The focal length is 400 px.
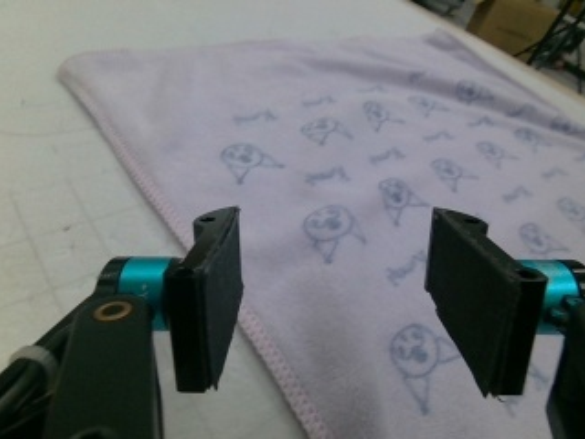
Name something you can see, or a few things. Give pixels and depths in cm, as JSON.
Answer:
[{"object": "printed cloth", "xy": [384, 183], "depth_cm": 20.8}]

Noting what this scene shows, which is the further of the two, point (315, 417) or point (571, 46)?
point (571, 46)

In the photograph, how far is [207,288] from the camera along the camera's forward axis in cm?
7.1

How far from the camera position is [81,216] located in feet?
0.481

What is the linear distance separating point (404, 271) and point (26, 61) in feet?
0.723

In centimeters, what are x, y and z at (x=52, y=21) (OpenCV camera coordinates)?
(-15.0, -12.4, 24.6)

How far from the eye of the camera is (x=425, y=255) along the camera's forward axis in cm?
17.6

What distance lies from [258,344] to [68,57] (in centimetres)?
19.7

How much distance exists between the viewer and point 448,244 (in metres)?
0.092

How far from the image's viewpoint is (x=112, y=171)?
0.167 meters

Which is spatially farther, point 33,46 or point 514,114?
point 514,114

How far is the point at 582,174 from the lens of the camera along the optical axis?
0.276m

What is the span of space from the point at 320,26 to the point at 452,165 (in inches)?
8.02

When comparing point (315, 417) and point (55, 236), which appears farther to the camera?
point (55, 236)

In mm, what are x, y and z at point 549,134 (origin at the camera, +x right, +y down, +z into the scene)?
(208, -69, 316)

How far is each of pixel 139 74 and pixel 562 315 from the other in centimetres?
23.0

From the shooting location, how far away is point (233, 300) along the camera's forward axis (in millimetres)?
88

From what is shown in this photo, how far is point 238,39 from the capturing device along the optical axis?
296 millimetres
